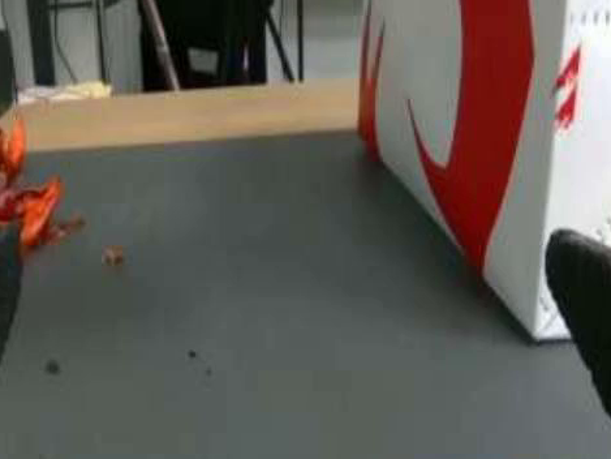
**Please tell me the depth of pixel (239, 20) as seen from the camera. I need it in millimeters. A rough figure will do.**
2226 mm.

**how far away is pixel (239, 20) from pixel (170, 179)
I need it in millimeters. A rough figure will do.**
1833 mm.

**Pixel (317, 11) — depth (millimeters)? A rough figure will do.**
2816 mm.

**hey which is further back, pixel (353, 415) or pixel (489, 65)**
Pixel (489, 65).

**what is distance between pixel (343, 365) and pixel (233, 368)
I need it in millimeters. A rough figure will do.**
46 mm.

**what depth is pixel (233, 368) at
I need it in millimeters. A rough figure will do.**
266 mm.

